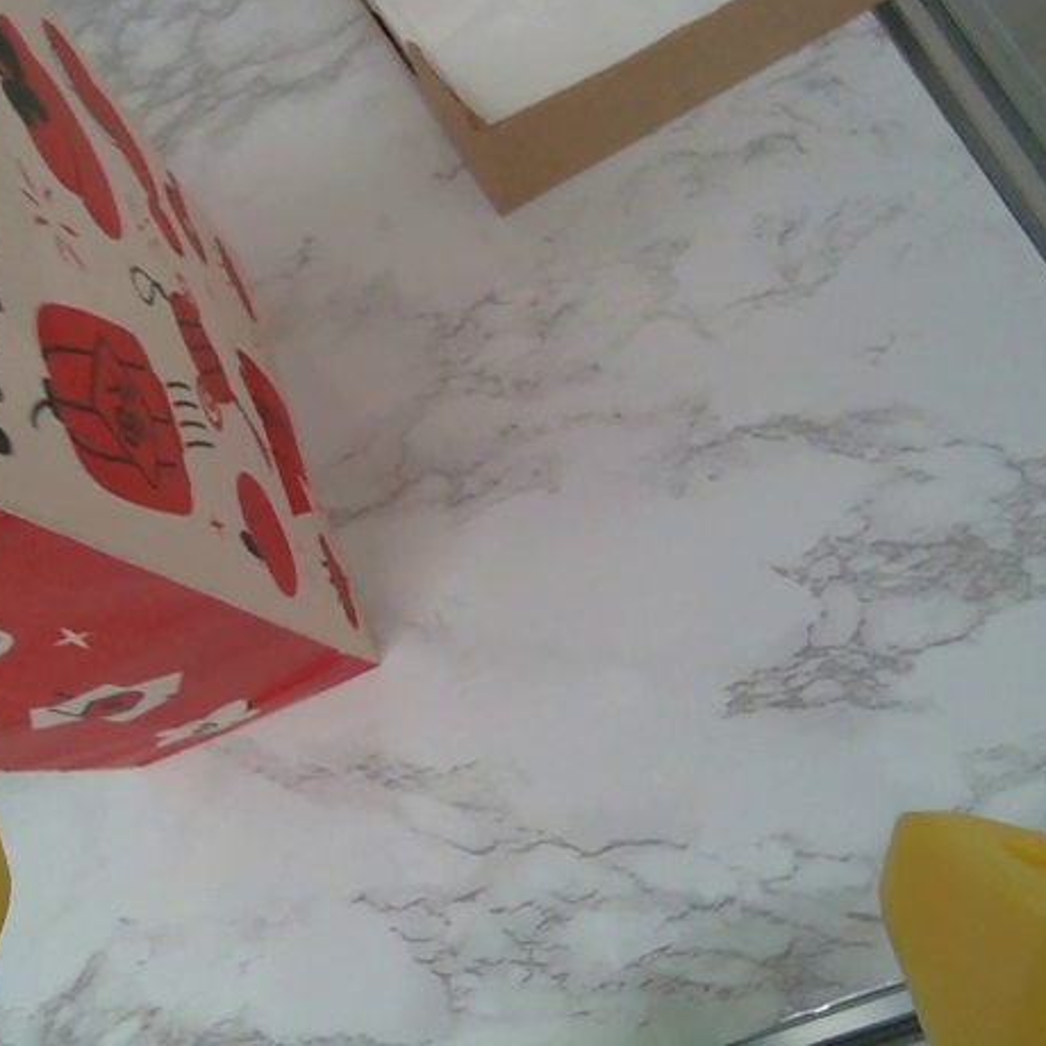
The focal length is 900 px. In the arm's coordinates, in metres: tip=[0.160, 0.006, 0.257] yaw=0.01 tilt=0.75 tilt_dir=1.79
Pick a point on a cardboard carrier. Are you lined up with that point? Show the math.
Cardboard carrier: at (21, 535)
Spot straight below the gripper: (577, 804)
Gap right in the image ≈ -0.069 m
Gap up in the image ≈ 0.043 m
Image right, in the arm's axes = (cos(yaw), sin(yaw)) = (cos(0.01), sin(0.01)) = (1.000, 0.010)
Image up, in the arm's axes = (-sin(yaw), cos(yaw)) = (-0.010, 1.000)
Move = gap right × image right + gap up × image up = -0.069 × (1.000, 0.010) + 0.043 × (-0.010, 1.000) = (-0.069, 0.042) m
Target = tip + move = (0.160, 0.006) + (-0.069, 0.042) = (0.091, 0.048) m
Length of the move = √((-0.069)² + 0.042²) = 0.081 m
Lined up (within 0.02 m)? 0.081 ≥ 0.02, so no
